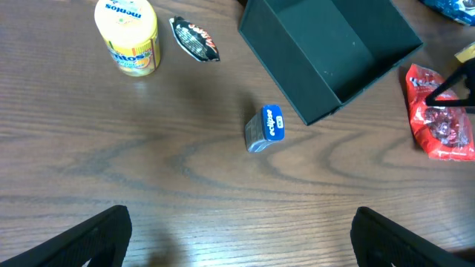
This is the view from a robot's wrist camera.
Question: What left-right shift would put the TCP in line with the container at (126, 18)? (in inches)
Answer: Left by 4.2 inches

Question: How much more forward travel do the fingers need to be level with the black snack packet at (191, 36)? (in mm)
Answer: 277 millimetres

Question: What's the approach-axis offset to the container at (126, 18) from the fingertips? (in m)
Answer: 0.182 metres

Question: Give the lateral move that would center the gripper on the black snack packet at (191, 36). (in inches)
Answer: Left by 2.5 inches

